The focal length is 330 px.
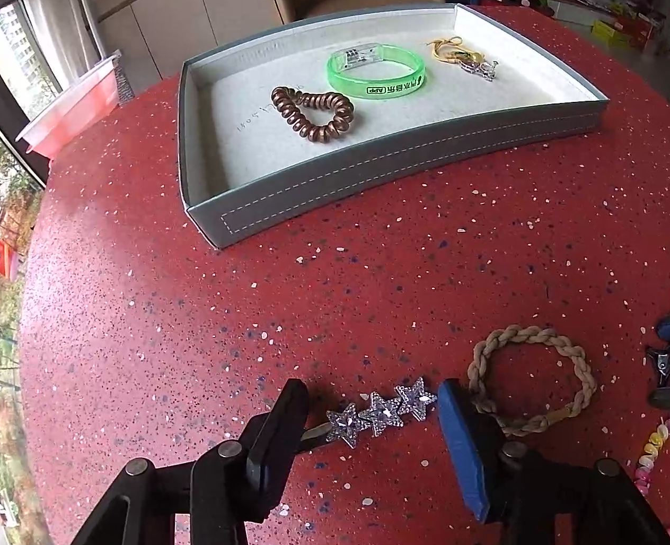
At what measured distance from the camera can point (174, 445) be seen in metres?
0.120

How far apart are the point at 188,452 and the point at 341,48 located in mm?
333

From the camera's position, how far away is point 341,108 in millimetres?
180

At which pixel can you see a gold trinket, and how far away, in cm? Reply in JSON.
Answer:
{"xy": [467, 57], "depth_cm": 22.0}

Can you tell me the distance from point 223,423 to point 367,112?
19.8cm

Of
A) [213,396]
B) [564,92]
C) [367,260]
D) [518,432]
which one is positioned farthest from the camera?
[564,92]

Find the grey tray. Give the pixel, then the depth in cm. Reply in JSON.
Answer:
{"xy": [395, 163], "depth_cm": 15.8}

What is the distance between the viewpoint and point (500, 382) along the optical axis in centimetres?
11.7

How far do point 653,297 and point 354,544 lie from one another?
0.661 ft

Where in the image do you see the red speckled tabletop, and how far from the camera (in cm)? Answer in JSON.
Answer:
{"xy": [316, 285], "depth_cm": 14.8}

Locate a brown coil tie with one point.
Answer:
(313,112)

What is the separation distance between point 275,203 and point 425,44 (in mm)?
244

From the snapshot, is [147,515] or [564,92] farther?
[564,92]

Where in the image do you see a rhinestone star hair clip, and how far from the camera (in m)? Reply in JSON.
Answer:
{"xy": [382, 411], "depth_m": 0.112}

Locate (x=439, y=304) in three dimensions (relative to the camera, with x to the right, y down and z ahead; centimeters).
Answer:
(4.5, 1.4, 13.7)

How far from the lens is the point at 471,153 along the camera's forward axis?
0.559 feet

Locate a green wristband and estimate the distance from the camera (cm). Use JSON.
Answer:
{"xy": [377, 72], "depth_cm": 22.6}

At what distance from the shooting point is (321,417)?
0.121 m

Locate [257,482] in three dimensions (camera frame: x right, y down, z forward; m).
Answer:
(-0.021, 0.051, 0.067)

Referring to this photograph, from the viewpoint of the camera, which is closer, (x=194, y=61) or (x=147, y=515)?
(x=147, y=515)

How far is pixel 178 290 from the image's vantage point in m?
0.157

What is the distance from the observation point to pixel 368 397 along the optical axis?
0.122 m

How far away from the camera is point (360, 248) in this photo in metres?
0.155
